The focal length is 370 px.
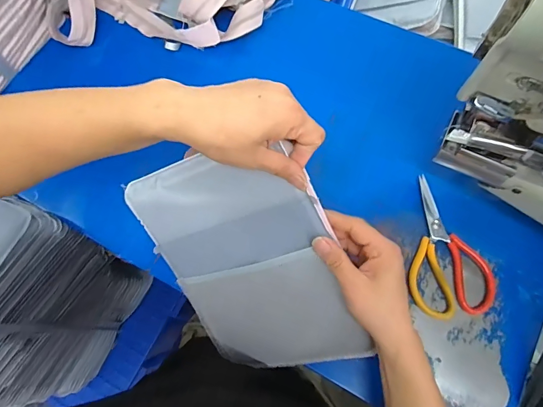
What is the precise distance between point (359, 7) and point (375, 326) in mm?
823

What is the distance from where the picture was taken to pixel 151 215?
0.450 metres

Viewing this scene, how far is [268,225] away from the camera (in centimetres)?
41.2

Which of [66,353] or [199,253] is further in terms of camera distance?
[66,353]

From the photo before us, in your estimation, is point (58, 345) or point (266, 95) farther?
point (58, 345)

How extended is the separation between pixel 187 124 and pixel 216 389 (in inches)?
20.80

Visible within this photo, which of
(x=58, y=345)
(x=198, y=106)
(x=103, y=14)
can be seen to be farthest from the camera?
(x=58, y=345)

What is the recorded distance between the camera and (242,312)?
18.94 inches

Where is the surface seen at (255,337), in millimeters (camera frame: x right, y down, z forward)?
(-20, 176, 487)

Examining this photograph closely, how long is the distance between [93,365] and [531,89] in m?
0.981

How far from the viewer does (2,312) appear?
52.1 centimetres

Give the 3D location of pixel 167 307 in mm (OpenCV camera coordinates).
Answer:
(-262, 262, 939)

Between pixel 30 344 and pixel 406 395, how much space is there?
0.590m

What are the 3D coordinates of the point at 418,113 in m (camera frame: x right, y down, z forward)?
(0.232, -0.143, 0.567)

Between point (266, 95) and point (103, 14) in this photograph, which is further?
point (103, 14)

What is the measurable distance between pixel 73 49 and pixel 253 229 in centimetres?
50.9

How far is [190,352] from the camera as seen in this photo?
654mm

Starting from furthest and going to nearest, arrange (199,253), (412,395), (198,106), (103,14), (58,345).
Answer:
(58,345)
(103,14)
(199,253)
(412,395)
(198,106)

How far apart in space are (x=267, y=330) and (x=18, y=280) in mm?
352

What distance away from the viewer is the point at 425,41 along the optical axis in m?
0.549

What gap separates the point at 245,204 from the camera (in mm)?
413

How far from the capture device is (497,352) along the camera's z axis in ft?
1.541

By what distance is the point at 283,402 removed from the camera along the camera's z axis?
25.14 inches
